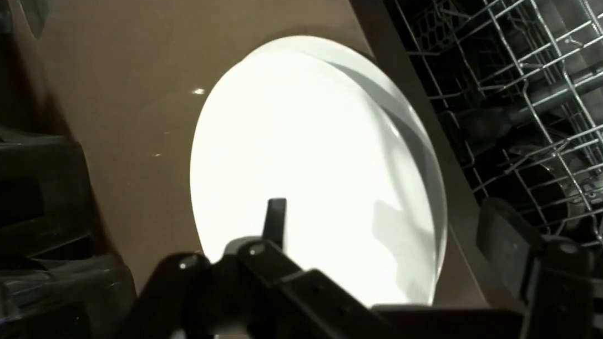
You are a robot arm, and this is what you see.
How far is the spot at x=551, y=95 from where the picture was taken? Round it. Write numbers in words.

forty-three centimetres

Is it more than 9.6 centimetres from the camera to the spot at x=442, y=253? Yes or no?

yes

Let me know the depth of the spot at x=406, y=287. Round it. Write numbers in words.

twenty-one centimetres

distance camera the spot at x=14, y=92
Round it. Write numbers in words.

sixty-nine centimetres

